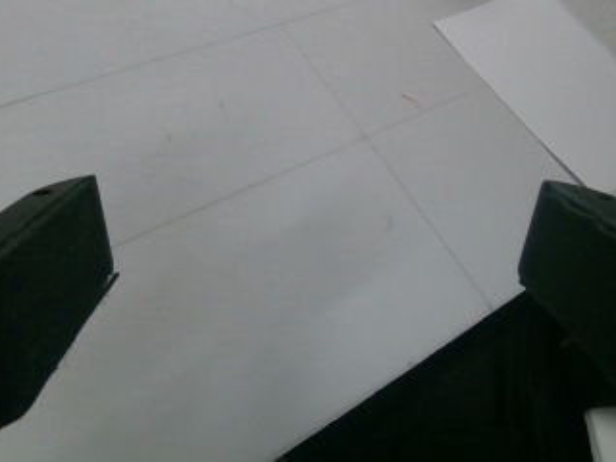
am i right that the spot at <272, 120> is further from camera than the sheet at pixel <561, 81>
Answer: no
